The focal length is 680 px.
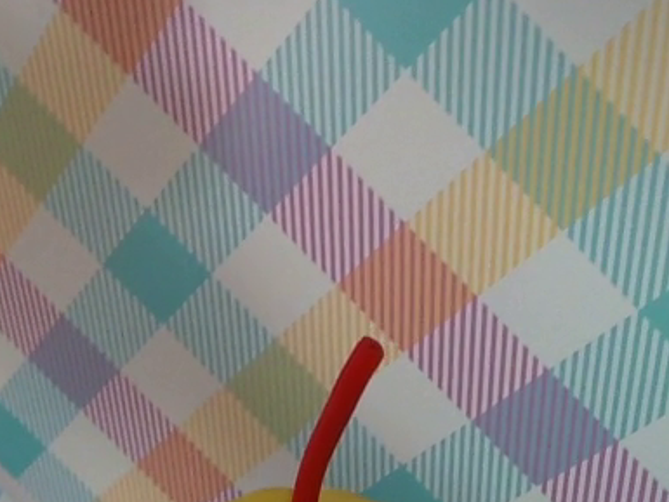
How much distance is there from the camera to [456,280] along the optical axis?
23.02 inches

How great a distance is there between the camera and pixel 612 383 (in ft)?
1.89

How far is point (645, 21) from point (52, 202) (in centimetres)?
54.4

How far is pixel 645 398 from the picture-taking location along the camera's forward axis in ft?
1.88

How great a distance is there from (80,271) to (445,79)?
0.41m

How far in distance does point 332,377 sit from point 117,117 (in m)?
0.32

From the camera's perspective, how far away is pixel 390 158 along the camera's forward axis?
565 millimetres

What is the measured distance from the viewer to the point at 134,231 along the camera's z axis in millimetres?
659

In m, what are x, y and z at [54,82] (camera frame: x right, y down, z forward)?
(-0.262, -0.158, 0.627)

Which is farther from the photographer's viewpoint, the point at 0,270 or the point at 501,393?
the point at 0,270

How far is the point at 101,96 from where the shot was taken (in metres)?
0.62

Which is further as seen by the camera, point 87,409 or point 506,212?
point 87,409

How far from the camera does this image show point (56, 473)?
81.3 cm

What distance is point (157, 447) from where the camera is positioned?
0.75 meters

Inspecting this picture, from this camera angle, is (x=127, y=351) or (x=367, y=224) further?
(x=127, y=351)

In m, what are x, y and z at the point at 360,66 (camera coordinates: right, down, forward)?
(0.020, -0.145, 0.546)

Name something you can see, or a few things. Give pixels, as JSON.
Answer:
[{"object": "red cable", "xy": [320, 450]}]

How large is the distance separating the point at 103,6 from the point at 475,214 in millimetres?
366
